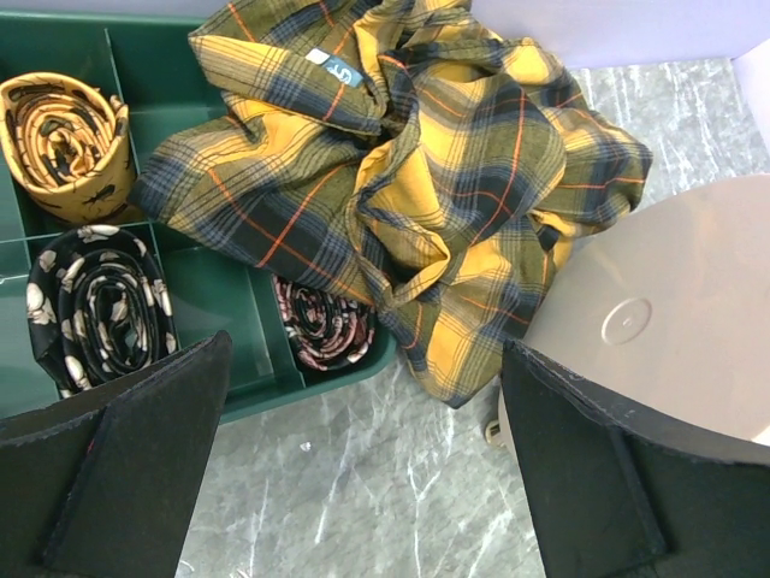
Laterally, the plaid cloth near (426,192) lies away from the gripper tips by 2.9 cm to the right.
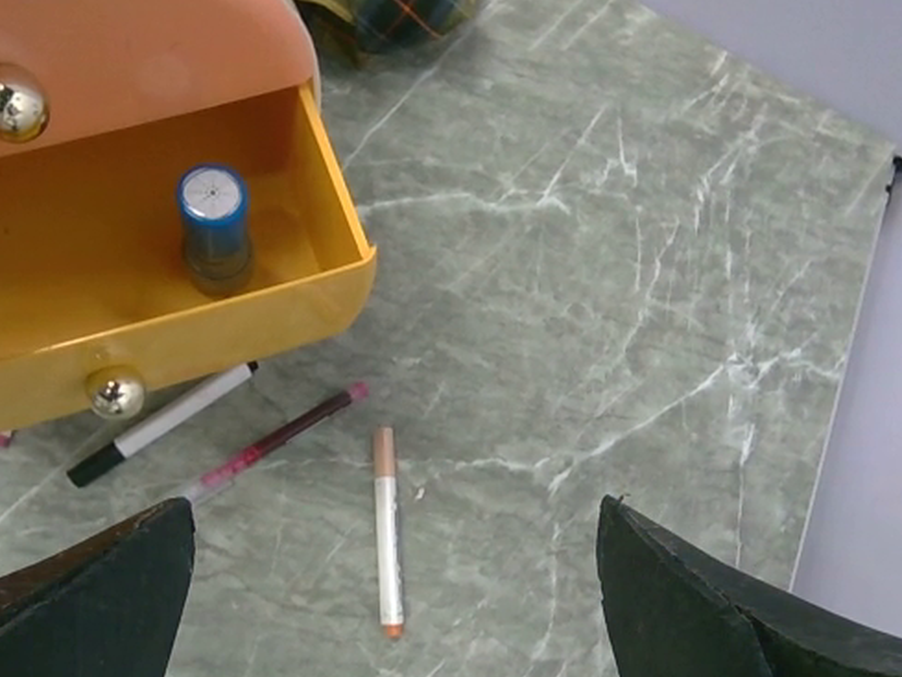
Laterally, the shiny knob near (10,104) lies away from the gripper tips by 12.2 cm to the left.
